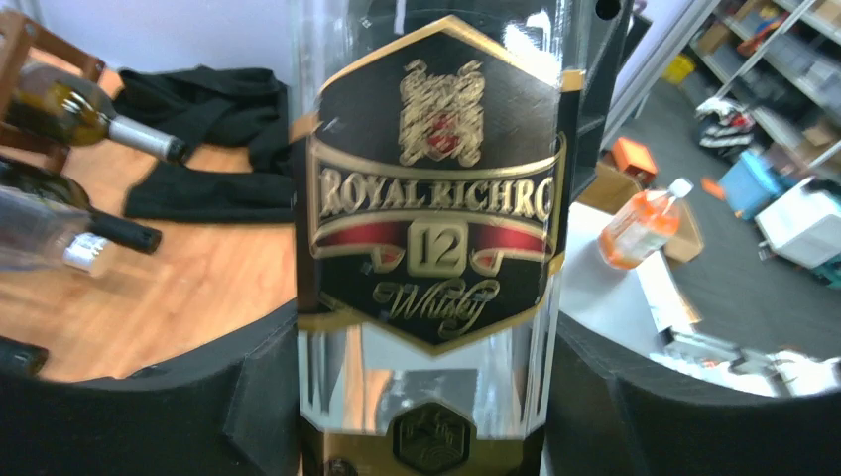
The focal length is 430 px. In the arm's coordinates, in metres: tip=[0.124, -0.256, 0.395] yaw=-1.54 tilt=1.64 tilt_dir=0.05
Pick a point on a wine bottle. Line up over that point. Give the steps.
Wine bottle: at (436, 94)
Going straight down, the gripper lands at: (426, 295)
Error right in the image ≈ -0.023 m (as if seen from straight overhead; perspective puts the point's pixel right of the landing spot)
Error up in the image ≈ -0.006 m (as if seen from straight overhead; perspective puts the point's pixel above the landing spot)
Image right, in the arm's axes = (cos(yaw), sin(yaw)) = (cos(-1.54), sin(-1.54)) = (0.031, -1.000)
Image up, in the arm's axes = (-sin(yaw), cos(yaw)) = (1.000, 0.031)
Move = error right * image right + error up * image up = -0.023 * (0.031, -1.000) + (-0.006) * (1.000, 0.031) = (-0.007, 0.023) m
New position = tip + move = (0.124, -0.256) + (-0.007, 0.023) = (0.117, -0.233) m
Length of the move = sqrt((-0.007)^2 + 0.023^2) = 0.024 m
Lined up before moving (within 0.02 m)? 0.024 >= 0.02, so no
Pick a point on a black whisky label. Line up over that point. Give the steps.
Black whisky label: at (436, 143)
Going straight down, the gripper lands at: (426, 295)
Error right in the image ≈ -0.020 m (as if seen from straight overhead; perspective puts the point's pixel right of the landing spot)
Error up in the image ≈ -0.013 m (as if seen from straight overhead; perspective puts the point's pixel above the landing spot)
Image right, in the arm's axes = (cos(yaw), sin(yaw)) = (cos(-1.54), sin(-1.54)) = (0.031, -1.000)
Image up, in the arm's axes = (-sin(yaw), cos(yaw)) = (1.000, 0.031)
Move = error right * image right + error up * image up = -0.020 * (0.031, -1.000) + (-0.013) * (1.000, 0.031) = (-0.014, 0.020) m
New position = tip + move = (0.124, -0.256) + (-0.014, 0.020) = (0.110, -0.236) m
Length of the move = sqrt((-0.014)^2 + 0.020^2) = 0.024 m
Lined up before moving (within 0.02 m)? 0.024 >= 0.02, so no
